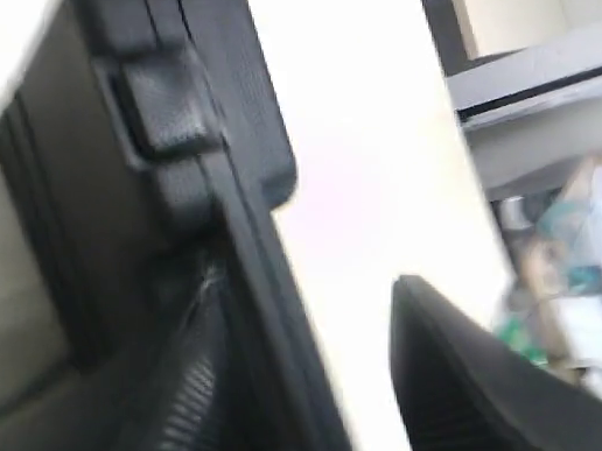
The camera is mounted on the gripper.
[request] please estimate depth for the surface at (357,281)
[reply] ~522mm
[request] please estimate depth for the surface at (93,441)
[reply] ~64mm
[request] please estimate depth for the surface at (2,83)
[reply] ~285mm
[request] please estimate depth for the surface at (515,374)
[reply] ~77mm
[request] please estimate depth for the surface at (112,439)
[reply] ~64mm
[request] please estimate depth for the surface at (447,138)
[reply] ~751mm
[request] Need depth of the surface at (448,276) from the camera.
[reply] ~657mm
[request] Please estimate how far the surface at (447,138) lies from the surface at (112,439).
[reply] ~732mm
